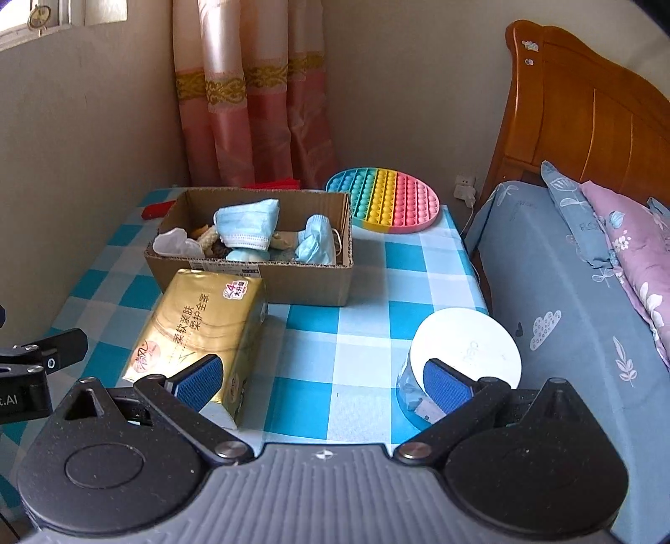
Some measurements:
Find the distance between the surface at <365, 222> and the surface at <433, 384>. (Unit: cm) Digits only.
35.4
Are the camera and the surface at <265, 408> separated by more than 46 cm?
no
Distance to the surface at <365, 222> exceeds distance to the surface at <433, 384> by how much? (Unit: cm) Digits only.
32.6
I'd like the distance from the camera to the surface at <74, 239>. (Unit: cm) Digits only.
34.2
